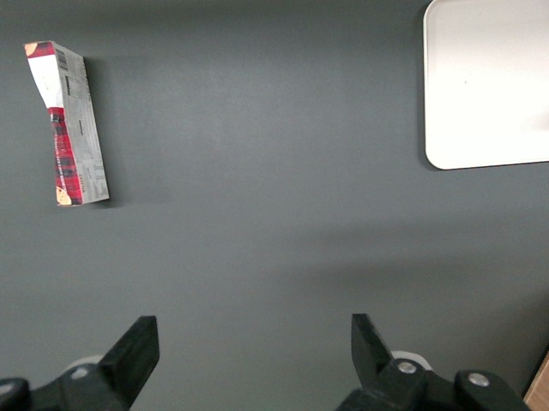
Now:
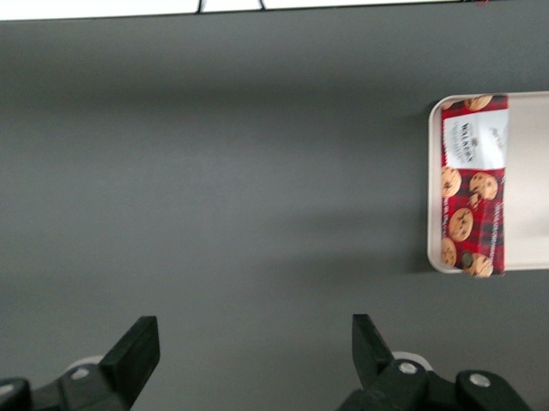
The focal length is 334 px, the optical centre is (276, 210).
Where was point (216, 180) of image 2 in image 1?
[225, 90]
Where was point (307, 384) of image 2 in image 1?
[317, 283]
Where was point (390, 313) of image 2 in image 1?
[393, 213]
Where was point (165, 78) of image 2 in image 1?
out of view
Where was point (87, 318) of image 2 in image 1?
[113, 228]
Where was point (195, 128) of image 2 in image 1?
[203, 40]
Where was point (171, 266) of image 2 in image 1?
[187, 175]
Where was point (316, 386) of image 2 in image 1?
[325, 286]
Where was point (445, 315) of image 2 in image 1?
[445, 213]
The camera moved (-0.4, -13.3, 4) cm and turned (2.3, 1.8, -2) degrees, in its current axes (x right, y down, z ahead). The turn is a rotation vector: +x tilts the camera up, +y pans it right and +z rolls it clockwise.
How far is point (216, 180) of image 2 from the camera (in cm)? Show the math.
Same point in image 1: (225, 90)
Lens distortion: small
Corrected for the turn = (225, 90) rotated by (-2.3, -1.8, 2) degrees = (219, 103)
Shift in y = 103 - 180 = -77 px
Pixels from centre = 103 - 210 = -107 px
Depth = (focal length * move down - pixels from centre * move ahead) / shift = (334 * (-13.3) - (-107) * 4) / (-77) = (-4442.2 - (-428)) / (-77) = -4014.2 / (-77) = 52.1 cm
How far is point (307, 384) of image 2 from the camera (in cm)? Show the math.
Same point in image 1: (317, 283)
Lens distortion: small
Corrected for the turn = (317, 283) rotated by (-2.3, -1.8, 2) degrees = (304, 298)
Shift in y = 298 - 384 = -86 px
Pixels from centre = 298 - 210 = 88 px
Depth = (focal length * move down - pixels from centre * move ahead) / shift = (334 * (-13.3) - 88 * 4) / (-86) = (-4442.2 - 352) / (-86) = -4794.2 / (-86) = 55.7 cm
